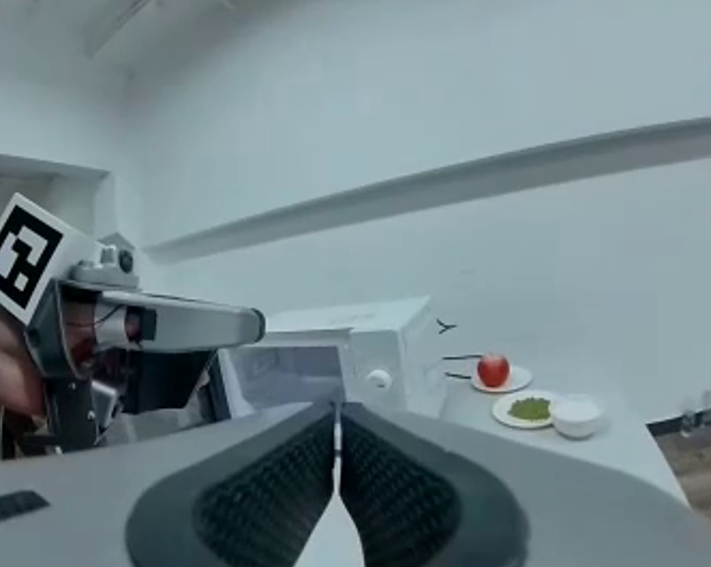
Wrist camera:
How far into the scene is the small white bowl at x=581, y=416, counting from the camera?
The small white bowl at x=581, y=416 has a depth from the camera of 0.47 meters.
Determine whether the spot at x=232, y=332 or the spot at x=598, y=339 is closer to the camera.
For the spot at x=232, y=332 versus the spot at x=598, y=339, closer to the camera is the spot at x=232, y=332.
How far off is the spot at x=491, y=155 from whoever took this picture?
From where the picture was taken, the spot at x=491, y=155 is about 1.29 meters away.
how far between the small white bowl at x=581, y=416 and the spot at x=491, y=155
The small white bowl at x=581, y=416 and the spot at x=491, y=155 sit about 1.16 meters from each other.
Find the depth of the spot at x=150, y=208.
Looking through the camera, the spot at x=150, y=208 is about 2.20 meters away.
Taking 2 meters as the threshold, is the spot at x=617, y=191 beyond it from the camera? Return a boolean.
false
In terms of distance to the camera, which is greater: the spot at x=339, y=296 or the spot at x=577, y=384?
Of the spot at x=339, y=296 and the spot at x=577, y=384, the more remote from the camera is the spot at x=339, y=296.
